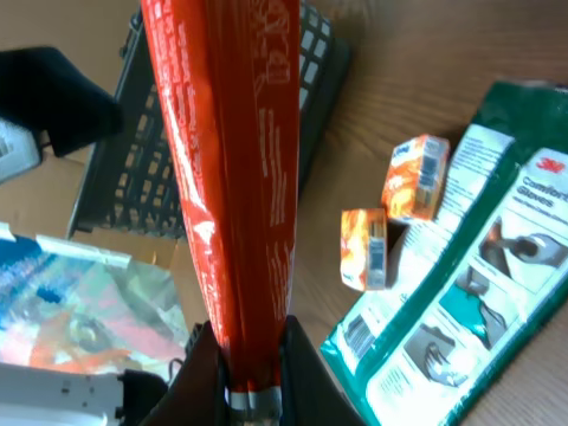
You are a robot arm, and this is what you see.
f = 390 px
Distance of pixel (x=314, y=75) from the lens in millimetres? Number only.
521

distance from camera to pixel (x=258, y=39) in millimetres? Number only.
60

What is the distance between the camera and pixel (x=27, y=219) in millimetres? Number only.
849

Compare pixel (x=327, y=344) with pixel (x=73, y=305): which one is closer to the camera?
pixel (x=327, y=344)

